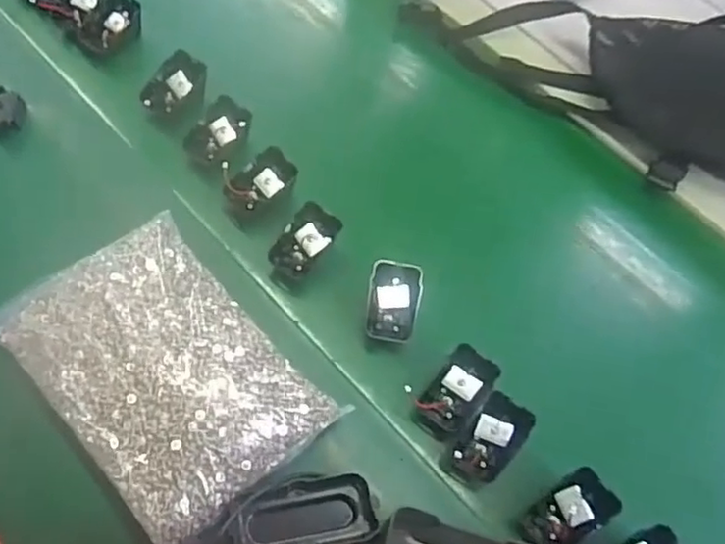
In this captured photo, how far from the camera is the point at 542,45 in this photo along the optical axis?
80.2cm

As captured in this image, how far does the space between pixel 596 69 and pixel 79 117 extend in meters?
0.539

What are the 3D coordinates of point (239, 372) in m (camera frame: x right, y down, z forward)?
(-0.097, 0.079, 0.495)

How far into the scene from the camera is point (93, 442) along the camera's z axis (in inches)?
18.55

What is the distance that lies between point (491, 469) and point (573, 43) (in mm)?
486

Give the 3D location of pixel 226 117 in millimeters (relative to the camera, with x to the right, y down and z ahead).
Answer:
(-139, -151, 664)

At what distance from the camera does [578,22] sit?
78.2 cm

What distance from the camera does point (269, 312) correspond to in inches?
23.27

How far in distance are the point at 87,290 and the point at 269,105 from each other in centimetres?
39.9

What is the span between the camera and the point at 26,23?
71.9 cm

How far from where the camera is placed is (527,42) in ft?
2.652

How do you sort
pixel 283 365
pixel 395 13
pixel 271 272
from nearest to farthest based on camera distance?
pixel 283 365
pixel 271 272
pixel 395 13

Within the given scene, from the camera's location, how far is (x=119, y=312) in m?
0.516

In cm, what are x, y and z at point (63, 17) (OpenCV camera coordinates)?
(-32.9, -27.5, 72.0)

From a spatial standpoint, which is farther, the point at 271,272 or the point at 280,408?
the point at 271,272

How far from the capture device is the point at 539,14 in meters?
0.767

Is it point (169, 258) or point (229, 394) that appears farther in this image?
point (169, 258)

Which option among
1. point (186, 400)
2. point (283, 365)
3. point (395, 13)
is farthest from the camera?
point (395, 13)

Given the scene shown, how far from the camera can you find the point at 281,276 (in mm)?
610

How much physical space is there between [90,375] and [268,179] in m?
0.256

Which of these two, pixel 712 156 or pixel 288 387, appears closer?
pixel 288 387

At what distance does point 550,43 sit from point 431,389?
0.450 metres

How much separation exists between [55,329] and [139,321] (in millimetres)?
71
